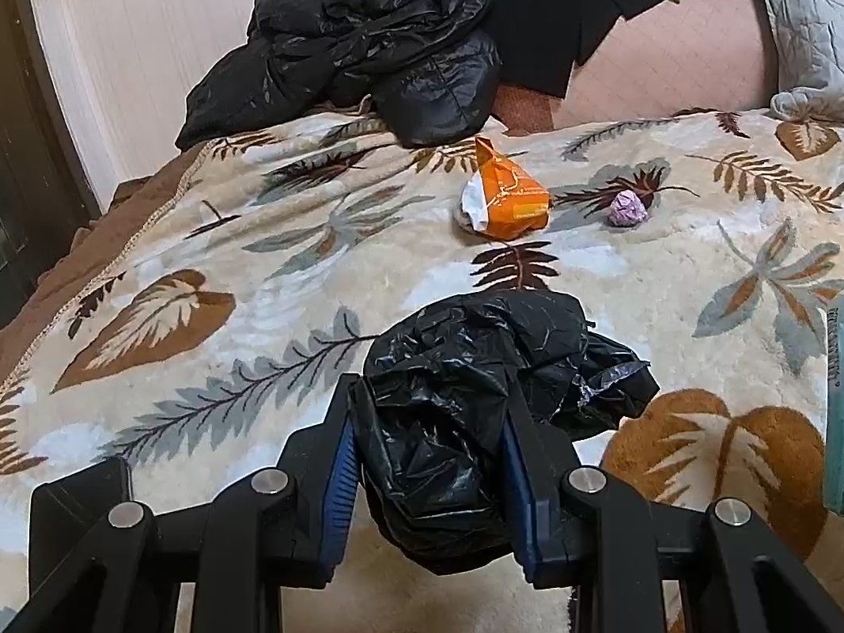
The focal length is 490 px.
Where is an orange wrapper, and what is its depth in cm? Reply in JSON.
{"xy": [508, 202], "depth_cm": 35.4}
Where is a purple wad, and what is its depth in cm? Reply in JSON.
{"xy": [628, 210], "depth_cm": 35.5}
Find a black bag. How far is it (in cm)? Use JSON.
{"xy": [448, 440], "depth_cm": 10.0}
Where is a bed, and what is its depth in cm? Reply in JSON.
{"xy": [274, 289], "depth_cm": 36.6}
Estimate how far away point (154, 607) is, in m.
0.05
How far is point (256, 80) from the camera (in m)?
0.64
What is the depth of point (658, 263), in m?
0.32
